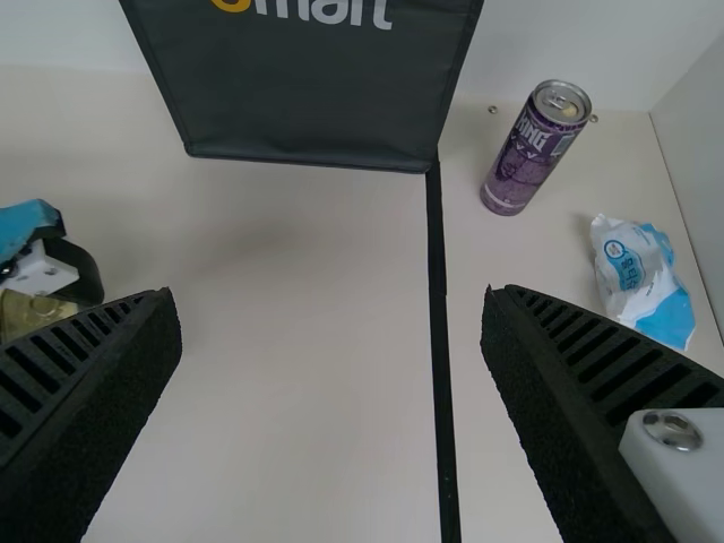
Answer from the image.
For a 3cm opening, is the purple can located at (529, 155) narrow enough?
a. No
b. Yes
a
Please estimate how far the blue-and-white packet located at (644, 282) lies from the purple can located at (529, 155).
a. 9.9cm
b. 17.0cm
b
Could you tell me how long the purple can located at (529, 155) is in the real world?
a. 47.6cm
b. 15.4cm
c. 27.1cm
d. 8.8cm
b
